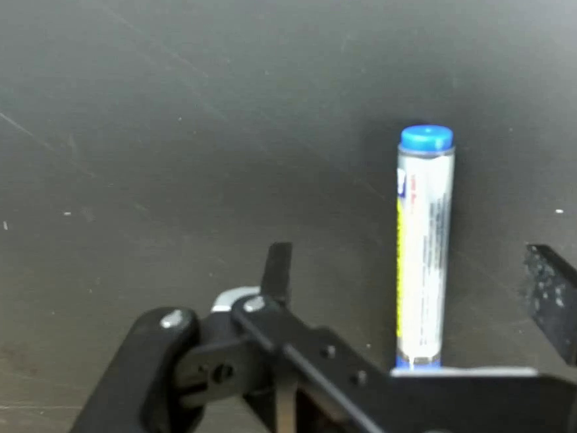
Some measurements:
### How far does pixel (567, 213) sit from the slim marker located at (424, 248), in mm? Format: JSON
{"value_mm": 56}

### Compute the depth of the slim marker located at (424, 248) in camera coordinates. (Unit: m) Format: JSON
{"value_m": 0.169}

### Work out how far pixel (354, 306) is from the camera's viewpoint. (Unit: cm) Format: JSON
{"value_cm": 20.4}

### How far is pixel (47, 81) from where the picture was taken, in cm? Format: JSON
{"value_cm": 18.7}

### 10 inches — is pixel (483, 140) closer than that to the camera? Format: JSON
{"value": true}

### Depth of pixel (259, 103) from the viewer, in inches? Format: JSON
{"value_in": 6.9}

